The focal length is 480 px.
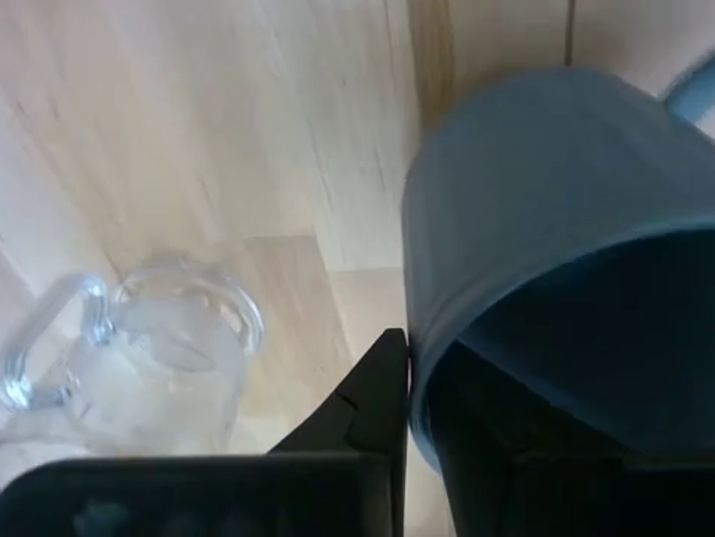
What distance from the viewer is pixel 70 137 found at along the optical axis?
17.0 cm

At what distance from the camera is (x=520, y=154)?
0.096 meters

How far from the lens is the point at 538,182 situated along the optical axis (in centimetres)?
8.7

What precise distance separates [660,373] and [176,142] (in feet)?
0.535

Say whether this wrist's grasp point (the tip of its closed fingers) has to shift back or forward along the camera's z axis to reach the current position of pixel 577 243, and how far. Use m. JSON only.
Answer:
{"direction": "back", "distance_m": 0.037}

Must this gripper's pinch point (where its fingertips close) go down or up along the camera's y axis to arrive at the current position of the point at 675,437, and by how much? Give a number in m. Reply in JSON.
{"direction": "down", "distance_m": 0.022}

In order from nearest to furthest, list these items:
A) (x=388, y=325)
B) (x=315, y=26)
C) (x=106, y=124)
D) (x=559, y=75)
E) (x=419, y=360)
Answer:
(x=419, y=360) → (x=559, y=75) → (x=315, y=26) → (x=106, y=124) → (x=388, y=325)

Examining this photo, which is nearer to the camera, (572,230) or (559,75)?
(572,230)

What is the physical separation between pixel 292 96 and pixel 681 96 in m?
0.112

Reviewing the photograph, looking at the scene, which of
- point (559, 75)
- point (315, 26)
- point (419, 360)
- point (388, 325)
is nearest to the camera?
point (419, 360)

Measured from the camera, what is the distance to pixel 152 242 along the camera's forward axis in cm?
19.5

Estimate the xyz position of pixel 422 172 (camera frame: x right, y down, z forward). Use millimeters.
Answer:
(17, -25, 123)

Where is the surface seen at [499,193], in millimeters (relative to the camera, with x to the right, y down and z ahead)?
(27, -14, 91)

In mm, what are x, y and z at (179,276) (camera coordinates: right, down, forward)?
(-73, 3, 204)

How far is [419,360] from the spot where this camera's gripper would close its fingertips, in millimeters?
22

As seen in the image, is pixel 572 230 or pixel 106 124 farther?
pixel 106 124

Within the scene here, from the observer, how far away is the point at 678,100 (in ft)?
0.417

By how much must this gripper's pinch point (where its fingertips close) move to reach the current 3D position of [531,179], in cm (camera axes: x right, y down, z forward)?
(1.7, -3.4, -2.0)

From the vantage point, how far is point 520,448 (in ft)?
0.197

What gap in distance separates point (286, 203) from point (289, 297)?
0.150ft

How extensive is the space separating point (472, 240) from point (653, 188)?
3.0 centimetres

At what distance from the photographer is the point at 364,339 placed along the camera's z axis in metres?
0.218

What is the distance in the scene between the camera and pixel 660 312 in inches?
5.02

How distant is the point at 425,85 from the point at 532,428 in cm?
11.4

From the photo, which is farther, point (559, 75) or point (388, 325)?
point (388, 325)

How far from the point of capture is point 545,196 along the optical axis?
0.271 feet

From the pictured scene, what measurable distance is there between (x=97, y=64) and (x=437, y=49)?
0.105m
